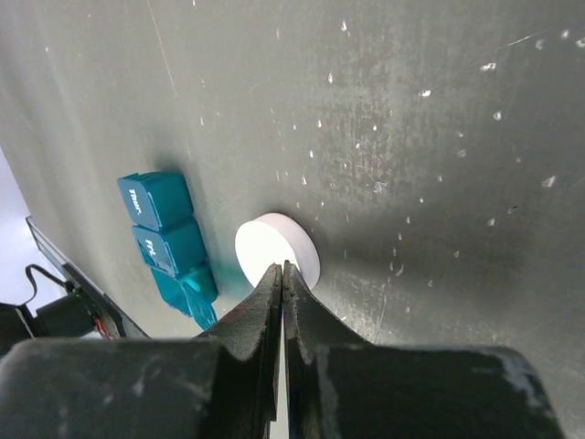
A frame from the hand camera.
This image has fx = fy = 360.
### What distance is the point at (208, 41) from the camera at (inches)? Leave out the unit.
6

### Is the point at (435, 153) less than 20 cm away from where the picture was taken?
yes

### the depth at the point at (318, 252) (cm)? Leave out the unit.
15

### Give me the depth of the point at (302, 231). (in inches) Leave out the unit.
6

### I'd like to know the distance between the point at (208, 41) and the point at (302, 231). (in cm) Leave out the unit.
9

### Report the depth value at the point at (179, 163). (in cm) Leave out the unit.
20

